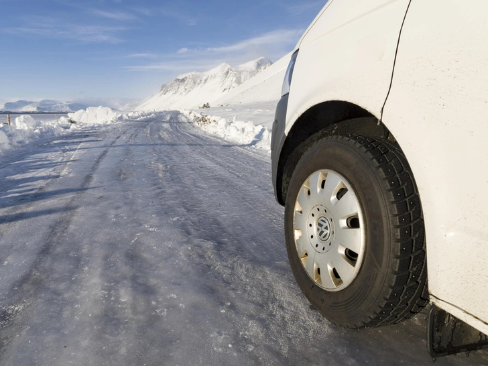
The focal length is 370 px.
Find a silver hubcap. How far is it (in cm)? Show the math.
Position in the image: (328, 230)
Edge pixels: (323, 171), (335, 290)
Size in pixels = √((335 − 323)² + (290 − 171)²) = 120 px
Actual size ≈ 42.0 cm
Depth = focal length × actual size ÷ size in pixels = 370 × 42.0 ÷ 120 = 129.5 cm
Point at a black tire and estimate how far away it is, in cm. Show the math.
Position in the image: (383, 232)
Edge pixels: (353, 135), (381, 325)
Size in pixels = √((381 − 353)² + (325 − 135)²) = 192 px
Actual size ≈ 59.9 cm
Depth = focal length × actual size ÷ size in pixels = 370 × 59.9 ÷ 192 = 115.4 cm
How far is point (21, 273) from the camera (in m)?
1.71
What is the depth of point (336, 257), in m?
1.27
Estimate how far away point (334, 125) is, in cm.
162.4
